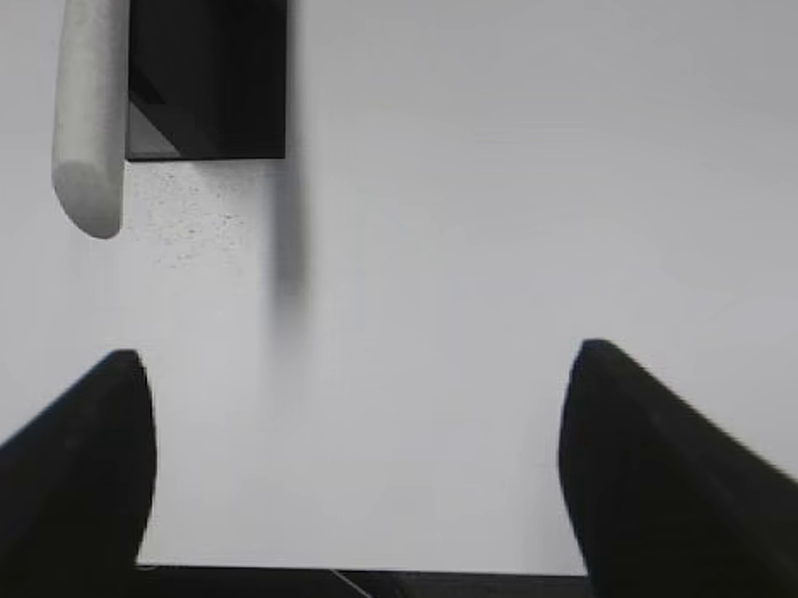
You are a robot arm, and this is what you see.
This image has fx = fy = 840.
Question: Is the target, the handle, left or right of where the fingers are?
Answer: left

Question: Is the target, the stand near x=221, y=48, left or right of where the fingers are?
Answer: left

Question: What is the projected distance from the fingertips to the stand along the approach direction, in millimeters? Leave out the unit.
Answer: 298

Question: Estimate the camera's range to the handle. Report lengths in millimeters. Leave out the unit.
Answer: 263

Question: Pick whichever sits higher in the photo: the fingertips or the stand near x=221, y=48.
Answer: the stand near x=221, y=48

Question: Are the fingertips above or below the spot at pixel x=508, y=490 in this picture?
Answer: above

